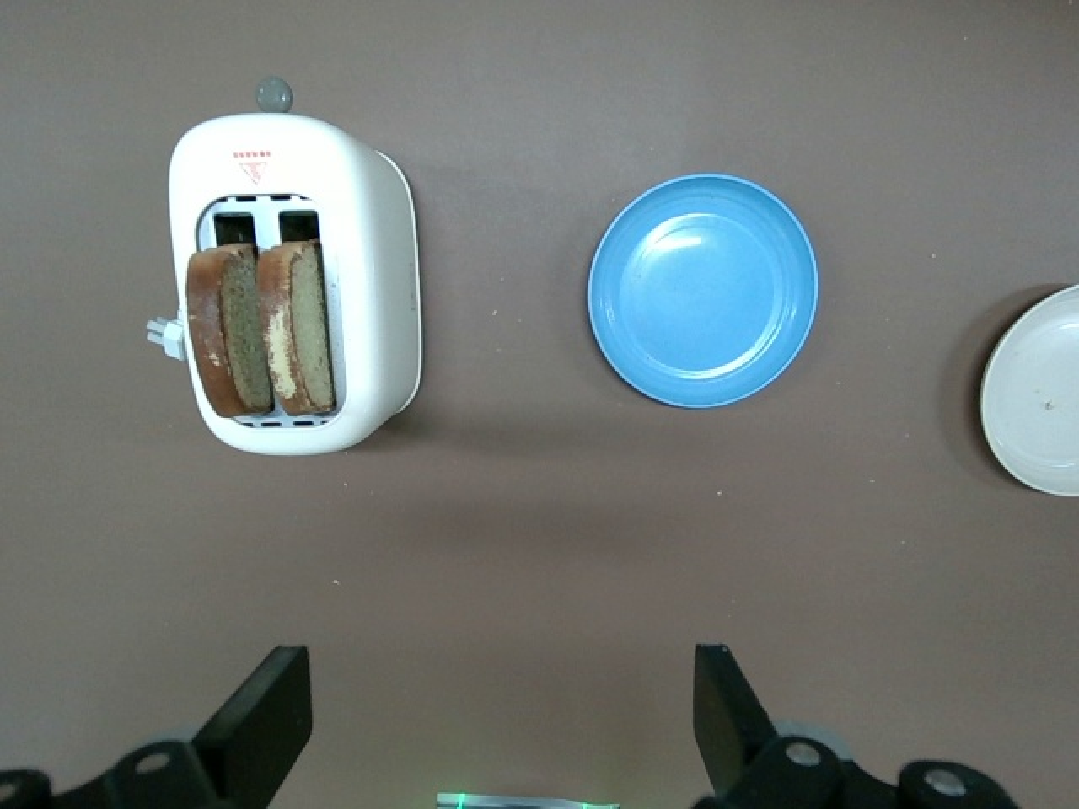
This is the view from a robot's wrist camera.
(1) To get to the bread at (x=290, y=268) in this view, which way must the blue plate at (x=702, y=285) slide, left or right? Return JSON.
Solution: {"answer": "left"}
(2) Is the blue plate at (x=702, y=285) small enough across to fit between gripper fingers set to 100 millimetres? Return JSON.
Solution: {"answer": false}
(3) The bread at (x=290, y=268) is fixed. To meet it, should the blue plate at (x=702, y=285) go farther from the camera or closer to the camera? Reply with one of those two words. Return JSON.
Solution: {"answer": "closer"}
